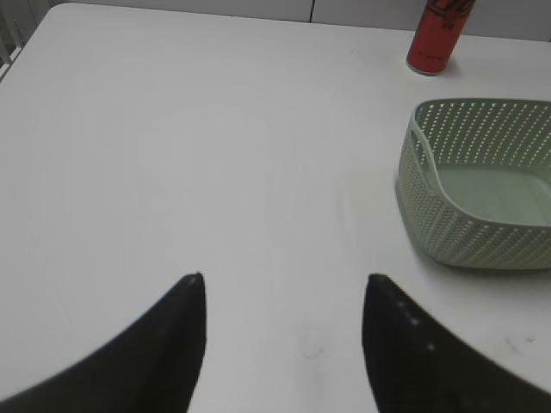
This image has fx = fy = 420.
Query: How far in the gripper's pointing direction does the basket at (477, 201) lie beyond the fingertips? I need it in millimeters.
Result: approx. 301 millimeters
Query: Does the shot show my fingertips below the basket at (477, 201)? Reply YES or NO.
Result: YES
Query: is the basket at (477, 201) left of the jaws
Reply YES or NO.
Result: NO
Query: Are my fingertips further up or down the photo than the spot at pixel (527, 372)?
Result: up
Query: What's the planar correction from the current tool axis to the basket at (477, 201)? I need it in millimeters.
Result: 198 millimeters right and 85 millimeters down
